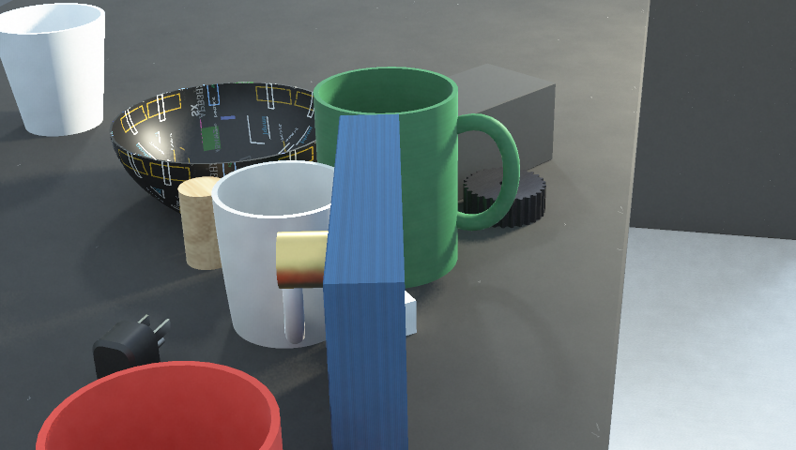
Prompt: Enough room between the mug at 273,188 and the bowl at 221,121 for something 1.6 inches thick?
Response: yes

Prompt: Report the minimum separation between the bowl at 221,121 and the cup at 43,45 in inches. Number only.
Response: 3.9

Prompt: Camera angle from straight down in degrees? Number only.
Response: 64

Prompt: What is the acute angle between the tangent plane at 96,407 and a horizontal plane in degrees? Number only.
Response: 90

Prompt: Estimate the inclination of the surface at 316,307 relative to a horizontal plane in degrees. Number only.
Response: 86

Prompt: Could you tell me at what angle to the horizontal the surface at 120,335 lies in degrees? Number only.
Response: 0

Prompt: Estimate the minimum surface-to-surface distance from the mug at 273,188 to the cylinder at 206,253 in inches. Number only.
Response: 1.6

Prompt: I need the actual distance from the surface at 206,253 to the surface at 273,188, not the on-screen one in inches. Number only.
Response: 2.9

